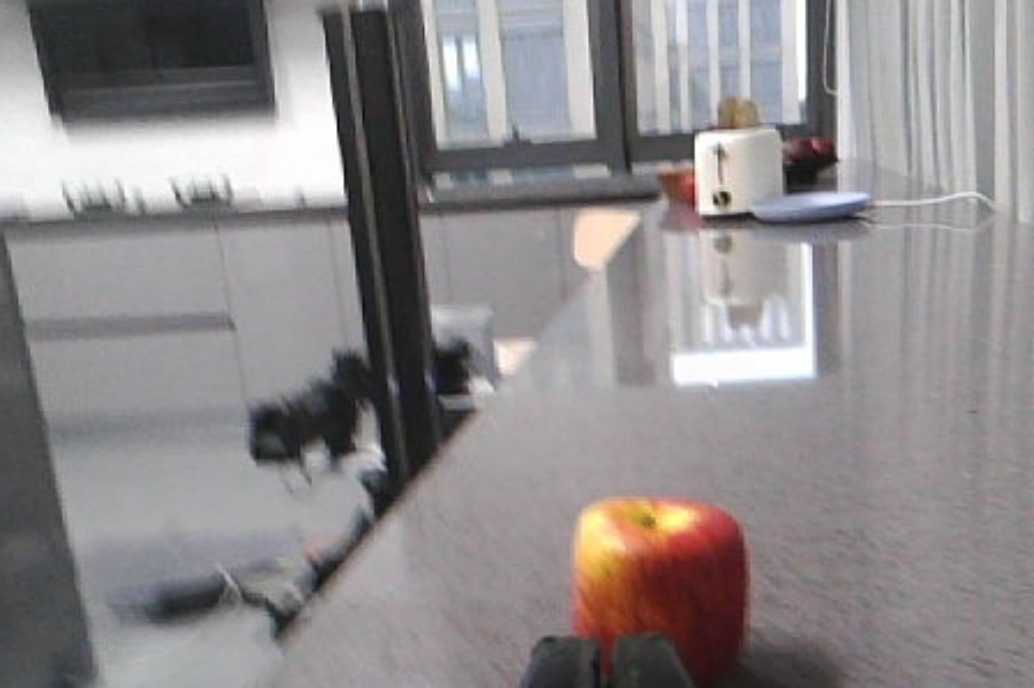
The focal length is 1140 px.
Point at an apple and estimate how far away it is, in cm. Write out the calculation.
Position in the image: (658, 578)
Endpoints: (572, 586), (749, 596)
Apparent size = √((749 − 572)² + (596 − 586)²) = 177 px
True size ≈ 6.3 cm
Distance = focal length × true size / apparent size = 1140 × 6.3 / 177 = 40.6 cm
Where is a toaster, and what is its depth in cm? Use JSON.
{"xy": [739, 169], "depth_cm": 224.6}
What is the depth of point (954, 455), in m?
0.672
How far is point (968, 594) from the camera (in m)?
0.483
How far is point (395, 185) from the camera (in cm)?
214.8
